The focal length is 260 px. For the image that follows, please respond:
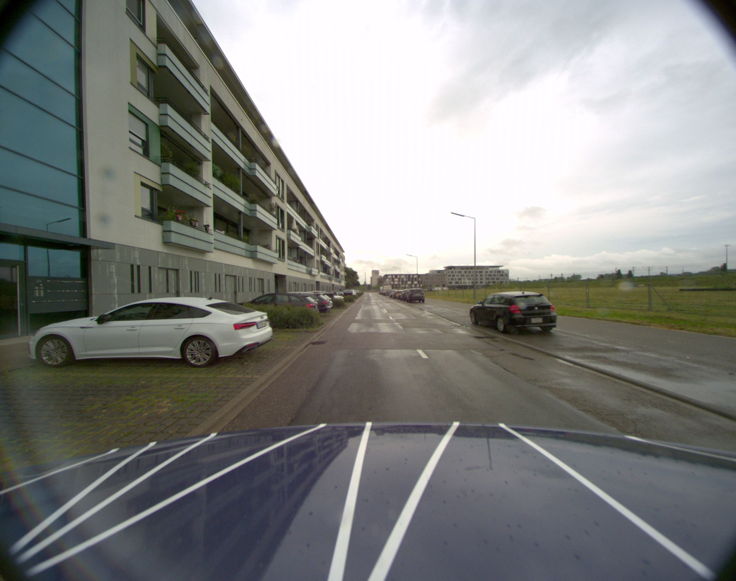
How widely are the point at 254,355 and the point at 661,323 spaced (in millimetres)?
14774

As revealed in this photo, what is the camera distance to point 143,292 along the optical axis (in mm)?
11389

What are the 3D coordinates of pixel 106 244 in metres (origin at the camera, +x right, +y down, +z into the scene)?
(-10.04, -1.85, 9.87)

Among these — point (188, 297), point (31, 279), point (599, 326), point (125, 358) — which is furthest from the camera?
point (188, 297)

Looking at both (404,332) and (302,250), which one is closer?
(404,332)

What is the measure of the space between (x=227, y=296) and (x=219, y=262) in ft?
8.05

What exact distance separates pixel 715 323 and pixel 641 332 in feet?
13.1

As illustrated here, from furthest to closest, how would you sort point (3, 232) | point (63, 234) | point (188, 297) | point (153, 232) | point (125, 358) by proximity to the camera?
point (188, 297) → point (153, 232) → point (63, 234) → point (3, 232) → point (125, 358)

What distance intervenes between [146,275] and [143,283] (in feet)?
1.32

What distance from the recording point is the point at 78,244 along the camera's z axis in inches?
320

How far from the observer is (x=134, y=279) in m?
11.0

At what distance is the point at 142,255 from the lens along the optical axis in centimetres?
1142

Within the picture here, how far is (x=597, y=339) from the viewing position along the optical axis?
8.03 m

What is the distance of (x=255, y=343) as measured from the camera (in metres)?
5.63

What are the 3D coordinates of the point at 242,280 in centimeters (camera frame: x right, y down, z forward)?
(-998, -101, 2026)

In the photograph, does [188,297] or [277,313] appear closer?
[277,313]

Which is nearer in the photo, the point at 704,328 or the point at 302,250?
the point at 704,328

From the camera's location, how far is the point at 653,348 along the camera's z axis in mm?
6841

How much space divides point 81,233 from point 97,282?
1.76m

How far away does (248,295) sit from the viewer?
21372mm

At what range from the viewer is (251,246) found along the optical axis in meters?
22.0

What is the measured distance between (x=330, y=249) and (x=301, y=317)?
56957 mm

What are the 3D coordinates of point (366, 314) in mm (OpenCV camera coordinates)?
(-189, 1423, 17706)
